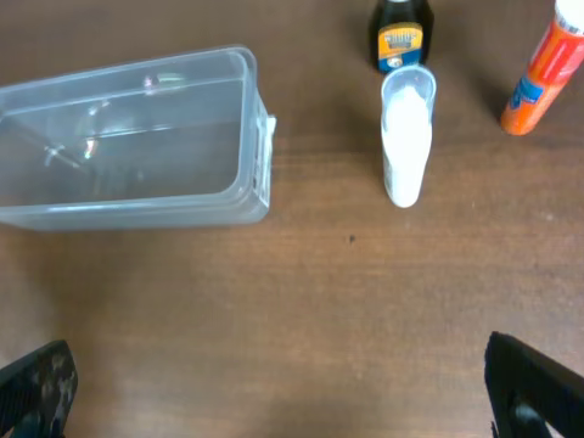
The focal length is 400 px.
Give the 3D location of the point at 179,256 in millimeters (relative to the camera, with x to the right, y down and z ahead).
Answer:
(-114, 37, 390)

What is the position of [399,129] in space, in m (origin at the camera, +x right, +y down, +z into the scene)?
(0.066, -0.055, 0.248)

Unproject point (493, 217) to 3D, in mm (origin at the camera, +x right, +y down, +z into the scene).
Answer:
(165, -2, 336)

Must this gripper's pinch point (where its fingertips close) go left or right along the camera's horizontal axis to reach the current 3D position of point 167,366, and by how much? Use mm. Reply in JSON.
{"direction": "left", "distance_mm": 111}

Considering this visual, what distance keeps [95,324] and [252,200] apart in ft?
0.716

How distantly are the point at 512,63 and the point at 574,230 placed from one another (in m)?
0.156

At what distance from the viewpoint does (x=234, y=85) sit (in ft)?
1.165

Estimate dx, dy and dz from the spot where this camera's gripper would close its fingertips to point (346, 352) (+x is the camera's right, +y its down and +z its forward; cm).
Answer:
(5.2, 7.7, 23.9)

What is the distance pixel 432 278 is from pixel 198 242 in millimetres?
217

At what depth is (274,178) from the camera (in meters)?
0.389

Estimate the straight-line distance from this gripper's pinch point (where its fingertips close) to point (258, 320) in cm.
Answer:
26.9

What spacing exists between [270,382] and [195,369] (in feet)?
0.238

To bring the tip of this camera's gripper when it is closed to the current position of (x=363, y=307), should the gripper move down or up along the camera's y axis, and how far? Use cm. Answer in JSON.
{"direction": "down", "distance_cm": 4.0}

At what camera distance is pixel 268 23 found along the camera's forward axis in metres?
0.439

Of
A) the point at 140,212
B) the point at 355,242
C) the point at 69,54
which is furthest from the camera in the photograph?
the point at 69,54

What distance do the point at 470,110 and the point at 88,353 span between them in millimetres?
435

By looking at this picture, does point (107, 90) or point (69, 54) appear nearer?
point (107, 90)

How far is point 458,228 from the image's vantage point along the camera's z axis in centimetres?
34.0

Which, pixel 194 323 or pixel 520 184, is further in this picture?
pixel 194 323

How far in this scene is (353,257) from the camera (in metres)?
0.352

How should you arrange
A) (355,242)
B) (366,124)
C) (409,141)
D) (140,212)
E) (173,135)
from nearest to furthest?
(409,141)
(140,212)
(355,242)
(366,124)
(173,135)

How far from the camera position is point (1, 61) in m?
0.535

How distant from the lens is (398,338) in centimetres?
32.8

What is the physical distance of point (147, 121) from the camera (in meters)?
0.427

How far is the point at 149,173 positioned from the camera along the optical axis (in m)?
0.425

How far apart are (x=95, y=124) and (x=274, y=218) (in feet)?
0.787

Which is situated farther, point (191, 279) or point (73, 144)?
point (73, 144)
